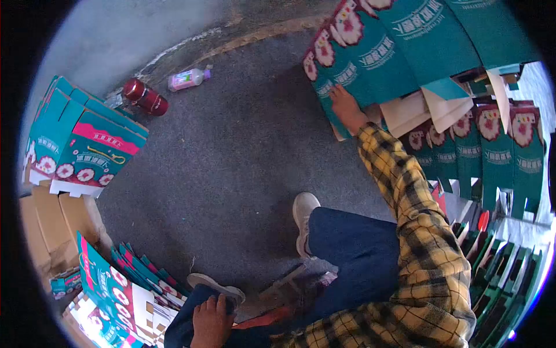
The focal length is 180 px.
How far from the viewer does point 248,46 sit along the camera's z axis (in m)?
0.56

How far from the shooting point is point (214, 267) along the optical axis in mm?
597

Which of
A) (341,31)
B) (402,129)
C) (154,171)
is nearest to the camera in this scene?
(341,31)

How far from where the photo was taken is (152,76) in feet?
1.41

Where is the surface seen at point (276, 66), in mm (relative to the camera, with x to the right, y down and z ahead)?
(-58, -413, 601)

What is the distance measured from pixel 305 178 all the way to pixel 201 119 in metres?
0.44

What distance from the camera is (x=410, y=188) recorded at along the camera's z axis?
0.744ft

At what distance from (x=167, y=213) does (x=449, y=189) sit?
123.2 centimetres

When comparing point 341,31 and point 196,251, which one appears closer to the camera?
point 341,31

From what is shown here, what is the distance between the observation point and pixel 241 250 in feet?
2.01

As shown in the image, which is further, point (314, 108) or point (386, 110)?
point (314, 108)

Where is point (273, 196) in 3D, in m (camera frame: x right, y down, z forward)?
(-0.063, 0.084, 0.629)

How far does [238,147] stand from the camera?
1.948ft

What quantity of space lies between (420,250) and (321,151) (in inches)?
20.55

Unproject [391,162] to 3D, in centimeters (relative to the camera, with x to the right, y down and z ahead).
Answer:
(17.3, -1.7, 27.3)

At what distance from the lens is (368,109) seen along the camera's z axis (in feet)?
1.35

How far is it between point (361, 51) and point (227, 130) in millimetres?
484

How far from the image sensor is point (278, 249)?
0.63 m

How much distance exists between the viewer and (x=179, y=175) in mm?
555

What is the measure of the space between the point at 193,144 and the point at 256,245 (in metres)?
0.44

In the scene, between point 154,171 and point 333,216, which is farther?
point 154,171

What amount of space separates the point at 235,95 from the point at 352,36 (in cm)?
44.7

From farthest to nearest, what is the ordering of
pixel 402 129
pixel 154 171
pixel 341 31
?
pixel 154 171, pixel 402 129, pixel 341 31
